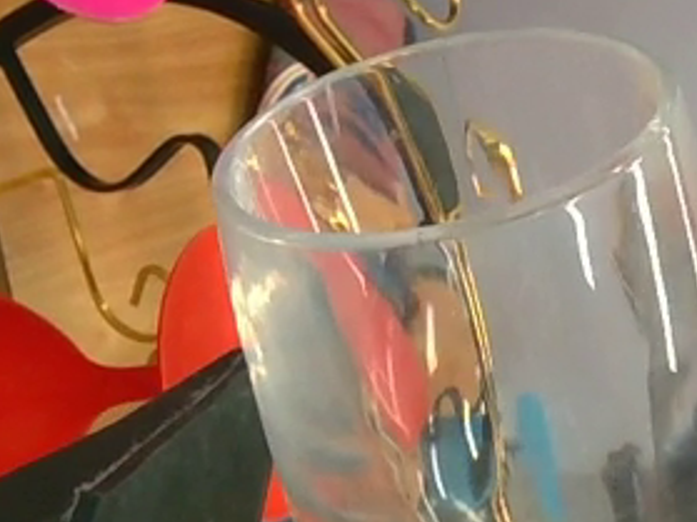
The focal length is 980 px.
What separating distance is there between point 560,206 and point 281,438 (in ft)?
0.152

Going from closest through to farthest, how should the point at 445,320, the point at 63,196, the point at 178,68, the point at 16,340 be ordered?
the point at 445,320
the point at 16,340
the point at 63,196
the point at 178,68

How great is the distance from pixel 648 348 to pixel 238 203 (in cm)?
5.0

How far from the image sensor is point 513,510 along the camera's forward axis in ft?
0.382

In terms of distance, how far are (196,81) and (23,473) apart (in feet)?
2.003

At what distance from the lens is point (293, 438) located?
121 millimetres

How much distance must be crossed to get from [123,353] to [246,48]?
26.0 cm

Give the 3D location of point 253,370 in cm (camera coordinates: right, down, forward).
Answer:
(-1.1, 1.4, 12.5)

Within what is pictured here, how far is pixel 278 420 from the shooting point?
0.122m

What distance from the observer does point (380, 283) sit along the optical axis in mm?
104

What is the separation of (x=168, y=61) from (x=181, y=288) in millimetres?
461

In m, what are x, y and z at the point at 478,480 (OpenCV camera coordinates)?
(0.015, 0.026, 0.115)

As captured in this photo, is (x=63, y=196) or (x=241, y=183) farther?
(x=63, y=196)

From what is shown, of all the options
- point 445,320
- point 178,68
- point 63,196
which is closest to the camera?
point 445,320

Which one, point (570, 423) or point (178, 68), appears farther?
point (178, 68)

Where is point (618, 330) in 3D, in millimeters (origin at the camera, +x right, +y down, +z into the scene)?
(31, 8, 109)

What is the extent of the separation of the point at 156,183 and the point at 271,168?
1.724 ft

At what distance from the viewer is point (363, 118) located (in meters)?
0.142

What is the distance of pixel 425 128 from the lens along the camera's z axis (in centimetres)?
14.8

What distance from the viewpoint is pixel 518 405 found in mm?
110

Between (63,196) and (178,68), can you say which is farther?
(178,68)

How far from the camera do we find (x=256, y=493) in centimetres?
12.4

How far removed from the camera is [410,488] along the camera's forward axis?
4.59 inches
